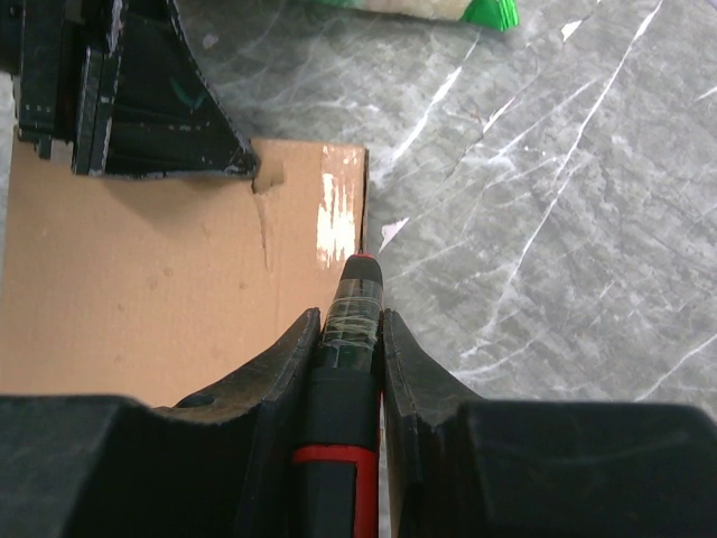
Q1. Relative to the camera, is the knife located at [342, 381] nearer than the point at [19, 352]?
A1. yes

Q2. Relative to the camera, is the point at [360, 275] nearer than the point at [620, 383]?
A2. yes

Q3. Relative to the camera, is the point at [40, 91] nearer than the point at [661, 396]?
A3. yes

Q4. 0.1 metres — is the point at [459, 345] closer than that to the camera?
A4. no

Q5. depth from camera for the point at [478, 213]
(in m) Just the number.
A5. 0.304

